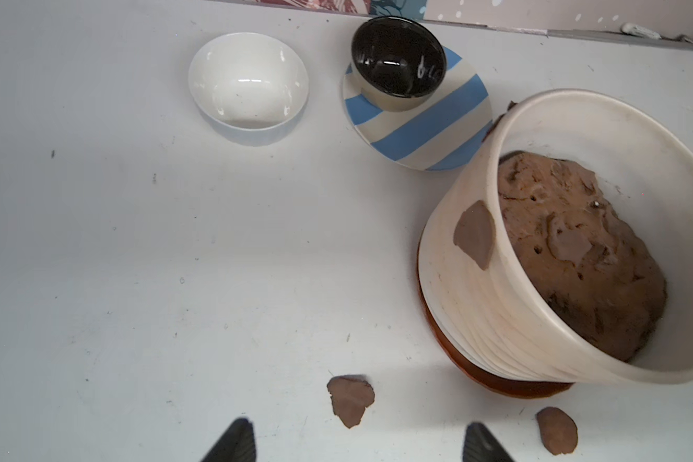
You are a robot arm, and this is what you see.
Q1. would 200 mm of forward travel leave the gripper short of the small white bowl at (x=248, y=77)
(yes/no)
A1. Yes

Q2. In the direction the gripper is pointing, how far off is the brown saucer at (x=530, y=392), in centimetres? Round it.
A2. 18 cm

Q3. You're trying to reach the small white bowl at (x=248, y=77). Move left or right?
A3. Left

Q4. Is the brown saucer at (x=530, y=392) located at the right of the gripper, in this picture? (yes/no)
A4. Yes

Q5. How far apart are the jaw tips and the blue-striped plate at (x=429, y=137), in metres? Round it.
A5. 0.40 m

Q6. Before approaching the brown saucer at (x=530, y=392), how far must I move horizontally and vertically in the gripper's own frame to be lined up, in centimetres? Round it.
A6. 16 cm to the right, 19 cm down

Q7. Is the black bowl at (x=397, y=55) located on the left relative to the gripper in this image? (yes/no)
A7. No

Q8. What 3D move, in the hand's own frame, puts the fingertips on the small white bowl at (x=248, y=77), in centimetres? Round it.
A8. 13 cm to the left, 6 cm up, 37 cm forward

